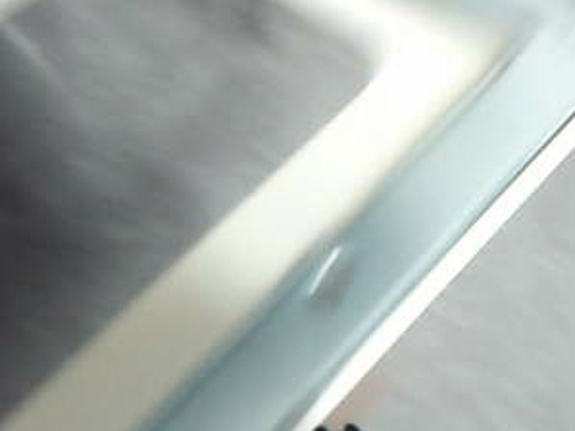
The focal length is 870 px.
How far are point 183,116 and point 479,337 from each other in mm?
119

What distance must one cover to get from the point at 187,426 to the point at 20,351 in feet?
0.168

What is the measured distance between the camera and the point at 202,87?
282mm

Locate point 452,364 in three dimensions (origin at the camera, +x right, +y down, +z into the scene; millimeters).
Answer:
(53, 48, 277)

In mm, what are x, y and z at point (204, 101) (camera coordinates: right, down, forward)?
(-26, -36, 281)

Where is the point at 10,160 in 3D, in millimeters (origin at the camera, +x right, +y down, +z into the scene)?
(-81, -16, 263)

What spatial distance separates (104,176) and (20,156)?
25mm

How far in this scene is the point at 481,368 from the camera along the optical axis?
27.9 cm

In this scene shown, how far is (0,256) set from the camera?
10.03 inches

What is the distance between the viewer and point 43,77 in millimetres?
272

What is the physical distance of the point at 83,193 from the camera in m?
0.265

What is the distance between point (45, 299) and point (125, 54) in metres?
0.081

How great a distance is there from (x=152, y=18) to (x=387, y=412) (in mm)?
146

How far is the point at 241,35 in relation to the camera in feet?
0.953

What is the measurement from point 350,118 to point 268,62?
33 millimetres

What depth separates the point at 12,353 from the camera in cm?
24.8

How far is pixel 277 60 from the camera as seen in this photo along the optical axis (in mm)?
291

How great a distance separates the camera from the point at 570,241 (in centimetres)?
29.9
